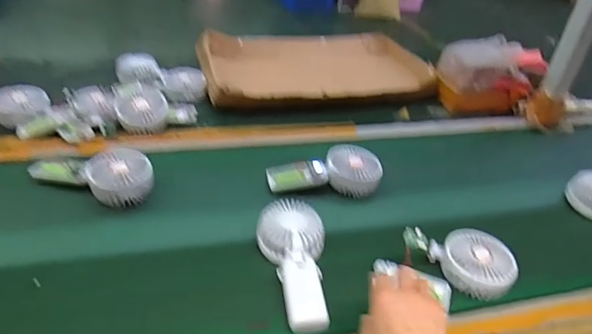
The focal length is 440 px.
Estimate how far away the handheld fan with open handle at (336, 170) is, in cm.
71.3
